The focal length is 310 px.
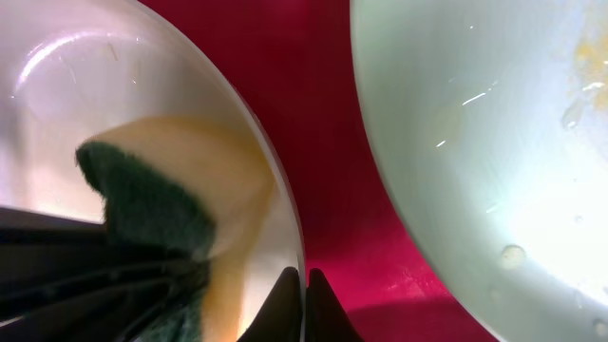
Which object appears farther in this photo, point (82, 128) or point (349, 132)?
point (82, 128)

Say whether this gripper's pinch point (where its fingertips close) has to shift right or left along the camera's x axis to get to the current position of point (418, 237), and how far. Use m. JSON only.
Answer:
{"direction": "right", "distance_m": 0.037}

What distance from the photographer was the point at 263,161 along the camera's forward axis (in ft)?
0.344

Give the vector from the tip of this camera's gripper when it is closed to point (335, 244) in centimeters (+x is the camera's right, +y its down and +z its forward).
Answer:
(1.2, -0.8, 1.4)

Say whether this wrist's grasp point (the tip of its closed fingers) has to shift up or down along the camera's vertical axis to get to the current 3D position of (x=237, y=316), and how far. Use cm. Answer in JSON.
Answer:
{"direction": "down", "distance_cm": 2.3}

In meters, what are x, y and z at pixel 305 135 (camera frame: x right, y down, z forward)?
(0.001, -0.011, 0.103)

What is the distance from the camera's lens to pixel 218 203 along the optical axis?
0.100m

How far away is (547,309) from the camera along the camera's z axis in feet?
0.276

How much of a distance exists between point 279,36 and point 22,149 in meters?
0.137

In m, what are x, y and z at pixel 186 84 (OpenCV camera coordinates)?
(-0.041, -0.031, 0.109)

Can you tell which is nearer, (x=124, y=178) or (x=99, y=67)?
(x=124, y=178)

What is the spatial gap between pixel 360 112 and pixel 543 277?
69mm

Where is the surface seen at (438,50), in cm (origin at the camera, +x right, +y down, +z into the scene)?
(3.4, -3.0, 7.6)

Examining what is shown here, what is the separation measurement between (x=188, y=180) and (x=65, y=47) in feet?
0.264

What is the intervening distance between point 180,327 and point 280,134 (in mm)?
75

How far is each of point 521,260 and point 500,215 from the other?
15 mm

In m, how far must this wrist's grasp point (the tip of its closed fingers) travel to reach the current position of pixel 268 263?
0.023

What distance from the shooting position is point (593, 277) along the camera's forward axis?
0.081 m

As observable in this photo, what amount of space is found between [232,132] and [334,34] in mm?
46

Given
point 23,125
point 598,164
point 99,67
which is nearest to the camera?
point 598,164

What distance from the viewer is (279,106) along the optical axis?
104 mm

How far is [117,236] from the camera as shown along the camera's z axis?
0.305 feet

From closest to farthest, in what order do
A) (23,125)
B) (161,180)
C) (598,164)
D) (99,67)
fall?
(598,164) → (161,180) → (99,67) → (23,125)

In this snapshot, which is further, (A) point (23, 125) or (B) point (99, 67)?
(A) point (23, 125)

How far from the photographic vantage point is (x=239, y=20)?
101mm

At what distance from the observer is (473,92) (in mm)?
77

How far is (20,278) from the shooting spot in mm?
65
